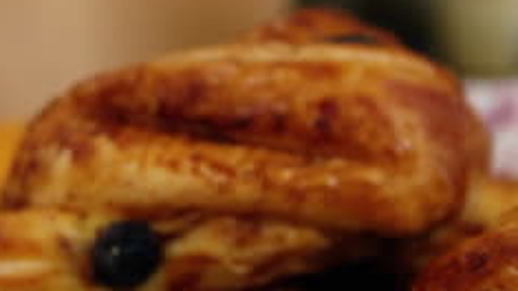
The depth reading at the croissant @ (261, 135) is 46.8 centimetres.
